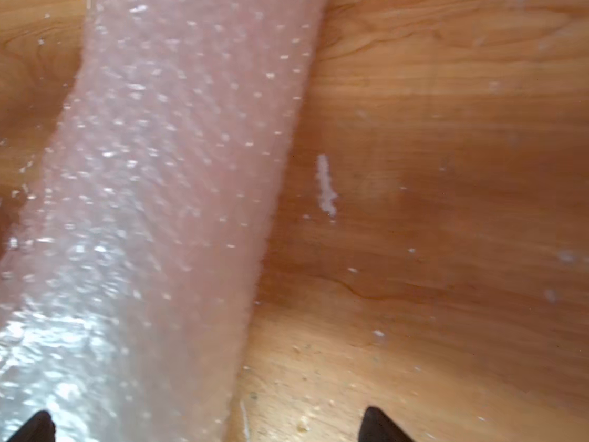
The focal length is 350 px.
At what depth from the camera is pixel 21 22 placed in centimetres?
23.3

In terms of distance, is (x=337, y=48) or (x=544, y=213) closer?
(x=544, y=213)

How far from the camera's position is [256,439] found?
0.558 feet

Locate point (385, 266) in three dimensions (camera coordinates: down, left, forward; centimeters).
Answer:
(1.9, -3.8, 16.9)

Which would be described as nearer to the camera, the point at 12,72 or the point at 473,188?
the point at 473,188

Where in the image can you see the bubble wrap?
(163, 193)

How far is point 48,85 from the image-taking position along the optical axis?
0.726 ft

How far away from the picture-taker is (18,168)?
0.720 ft

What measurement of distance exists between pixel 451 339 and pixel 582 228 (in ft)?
0.193

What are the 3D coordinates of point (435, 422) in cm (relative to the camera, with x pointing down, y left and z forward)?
(7.6, -5.4, 15.9)

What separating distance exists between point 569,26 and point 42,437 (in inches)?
8.81

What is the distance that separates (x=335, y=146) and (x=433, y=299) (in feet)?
0.247

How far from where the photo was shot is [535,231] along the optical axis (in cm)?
16.2

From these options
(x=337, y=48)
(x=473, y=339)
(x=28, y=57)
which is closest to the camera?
(x=473, y=339)

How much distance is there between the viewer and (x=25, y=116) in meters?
0.223

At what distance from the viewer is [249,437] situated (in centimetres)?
17.1

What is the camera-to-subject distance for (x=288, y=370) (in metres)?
0.171

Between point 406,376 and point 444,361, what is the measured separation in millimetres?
15
